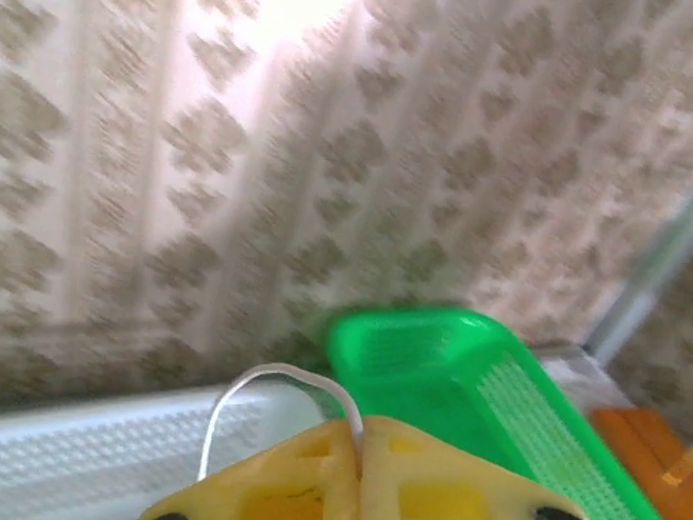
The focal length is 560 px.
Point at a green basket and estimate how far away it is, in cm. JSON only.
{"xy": [446, 372], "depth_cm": 74.4}
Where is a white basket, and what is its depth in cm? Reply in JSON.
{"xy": [26, 500], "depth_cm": 44.1}
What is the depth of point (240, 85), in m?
0.45
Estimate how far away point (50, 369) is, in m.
0.56
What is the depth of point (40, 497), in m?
0.45
